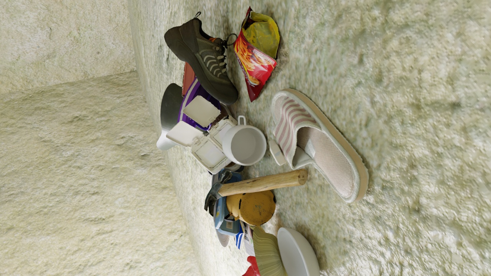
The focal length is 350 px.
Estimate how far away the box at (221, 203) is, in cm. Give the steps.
Edge pixels: (231, 171), (229, 235)
Real size across the view ≈ 17.8 cm
Size in pixels = sqrt((231 - 229)^2 + (235 - 171)^2) = 64 px
Distance = focal length * real size / size in pixels = 350 * 17.8 / 64 = 97.3 cm
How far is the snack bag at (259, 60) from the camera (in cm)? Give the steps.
Edge pixels: (278, 28), (249, 97)
Real size across the view ≈ 15.3 cm
Size in pixels = sqrt((278 - 249)^2 + (97 - 28)^2) = 75 px
Distance = focal length * real size / size in pixels = 350 * 15.3 / 75 = 71.4 cm
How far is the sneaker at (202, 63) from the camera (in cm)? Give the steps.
Edge pixels: (173, 27), (236, 101)
Real size across the view ≈ 24.1 cm
Size in pixels = sqrt((236 - 173)^2 + (101 - 27)^2) = 97 px
Distance = focal length * real size / size in pixels = 350 * 24.1 / 97 = 87.0 cm
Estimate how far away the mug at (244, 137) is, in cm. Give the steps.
Edge pixels: (227, 130), (261, 159)
Real size across the view ≈ 10.3 cm
Size in pixels = sqrt((261 - 227)^2 + (159 - 130)^2) = 45 px
Distance = focal length * real size / size in pixels = 350 * 10.3 / 45 = 80.1 cm
